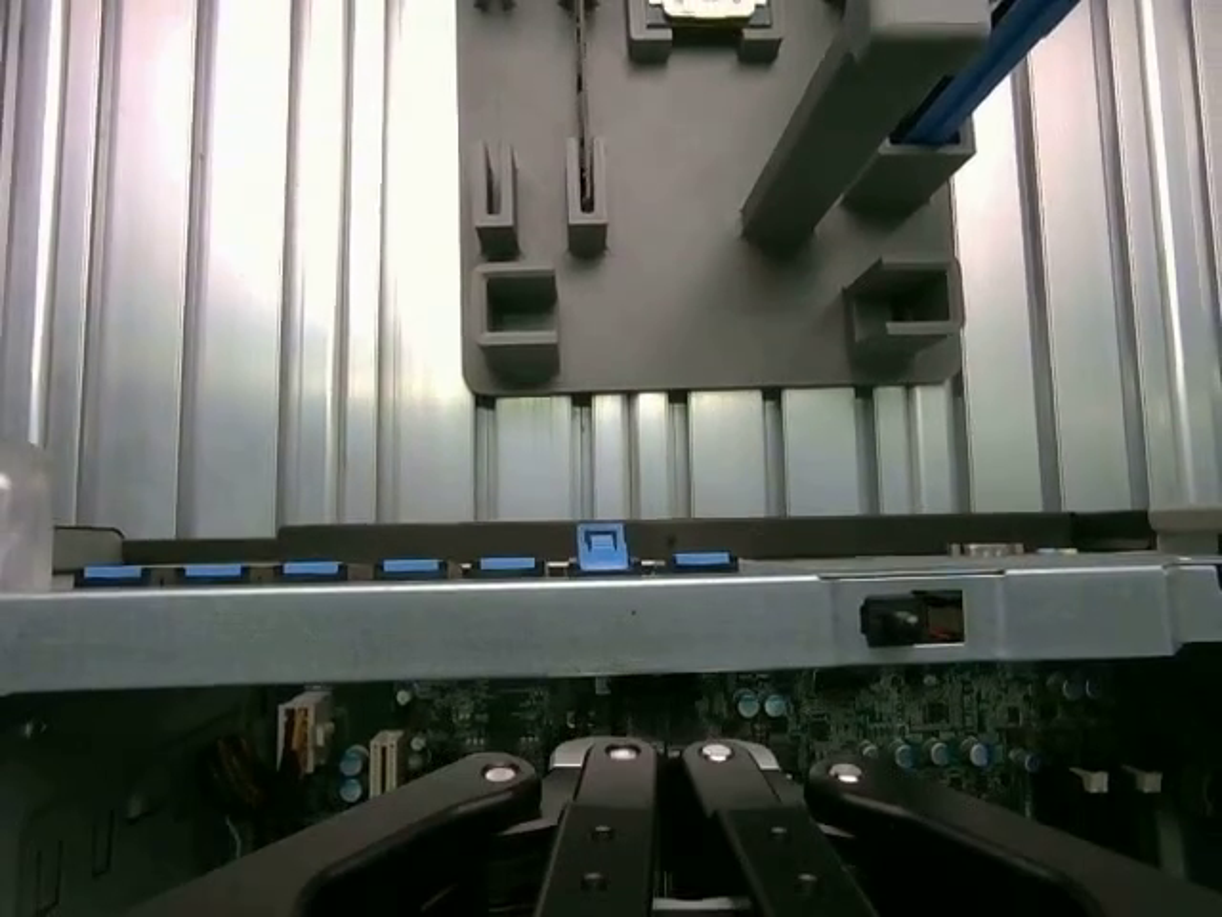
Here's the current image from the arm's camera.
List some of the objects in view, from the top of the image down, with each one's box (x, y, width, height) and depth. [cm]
blue tool: [895, 0, 184, 145]; 24.4 cm
gray plastic tool holder: [743, 0, 248, 252]; 20.7 cm
gray plastic tool holder: [624, 0, 159, 65]; 32.2 cm
gray plastic tool holder: [844, 120, 132, 96]; 31.6 cm
gray plastic tool holder: [565, 138, 44, 120]; 31.0 cm
gray plastic tool holder: [470, 143, 49, 117]; 31.7 cm
gray plastic tool holder: [840, 256, 122, 111]; 31.0 cm
gray plastic tool holder: [474, 264, 85, 120]; 30.2 cm
blue tool: [577, 523, 53, 50]; 17.4 cm
green circuit board: [307, 665, 806, 151]; 28.9 cm

